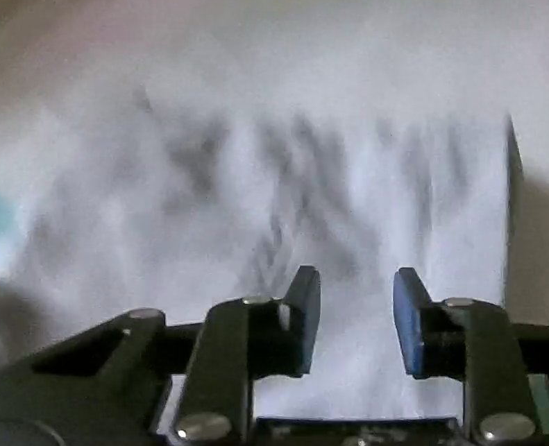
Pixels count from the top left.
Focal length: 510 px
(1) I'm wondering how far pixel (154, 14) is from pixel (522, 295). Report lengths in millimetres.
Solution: about 434 millimetres
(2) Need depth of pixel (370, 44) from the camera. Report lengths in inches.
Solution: about 14.3 inches
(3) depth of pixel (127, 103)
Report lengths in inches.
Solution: about 15.4 inches
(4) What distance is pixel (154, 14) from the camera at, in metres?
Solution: about 0.485 metres
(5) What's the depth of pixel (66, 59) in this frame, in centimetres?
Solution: about 47.6 centimetres
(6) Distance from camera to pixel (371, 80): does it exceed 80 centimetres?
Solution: no
